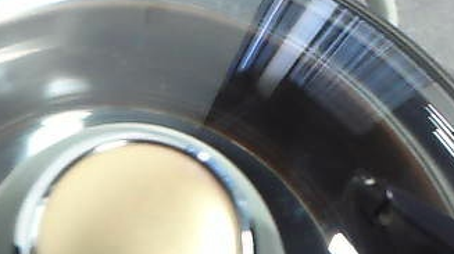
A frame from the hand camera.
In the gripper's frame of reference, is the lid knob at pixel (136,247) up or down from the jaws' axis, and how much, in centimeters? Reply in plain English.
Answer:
The gripper's vertical error to the lid knob at pixel (136,247), expressed in its own frame, is 0.2 centimetres down.
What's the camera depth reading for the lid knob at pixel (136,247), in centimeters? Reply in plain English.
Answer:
The range from the camera to the lid knob at pixel (136,247) is 11.9 centimetres.
